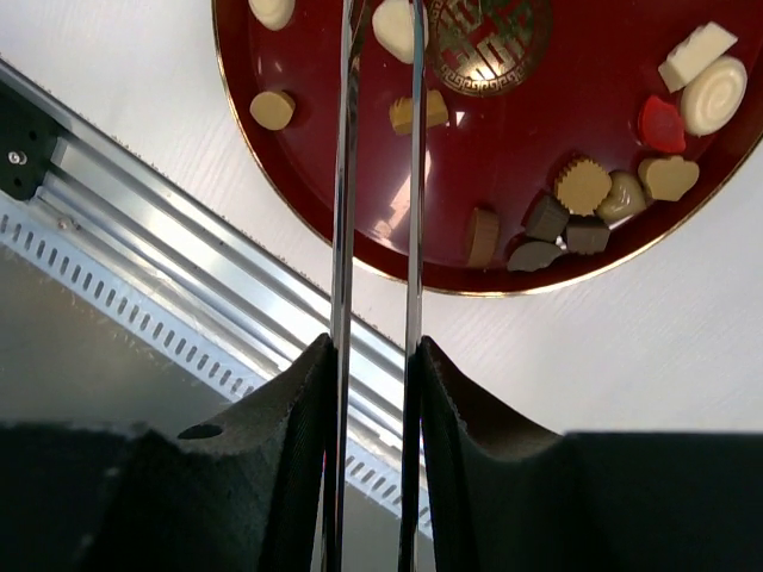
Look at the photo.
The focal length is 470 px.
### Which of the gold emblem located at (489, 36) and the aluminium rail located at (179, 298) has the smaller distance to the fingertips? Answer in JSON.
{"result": "gold emblem"}

